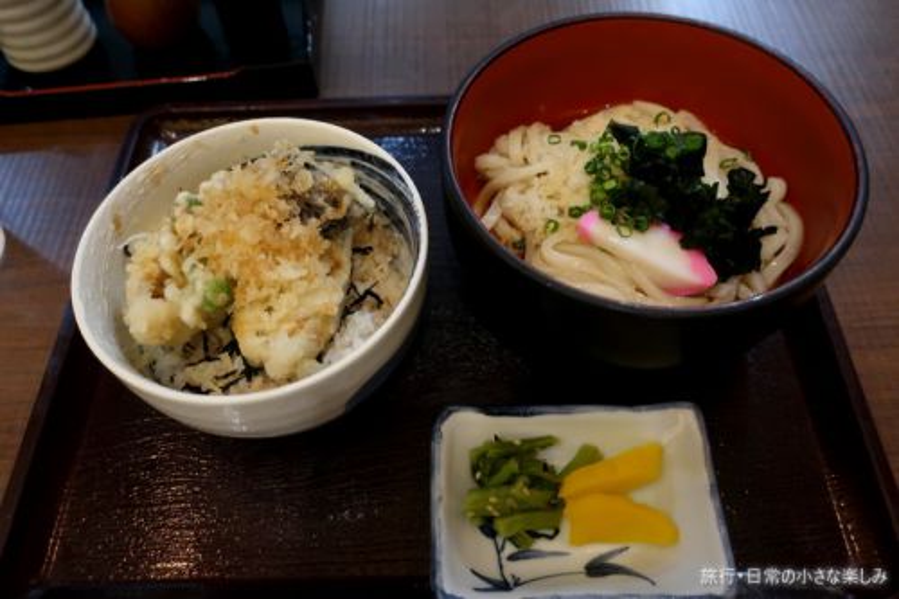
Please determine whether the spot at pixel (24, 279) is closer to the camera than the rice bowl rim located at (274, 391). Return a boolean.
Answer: False
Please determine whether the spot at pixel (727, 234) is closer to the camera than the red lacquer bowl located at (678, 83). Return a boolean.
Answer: True
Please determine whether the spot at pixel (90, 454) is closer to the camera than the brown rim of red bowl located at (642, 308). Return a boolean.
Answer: False
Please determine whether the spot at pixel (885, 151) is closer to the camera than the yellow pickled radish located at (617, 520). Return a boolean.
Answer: False
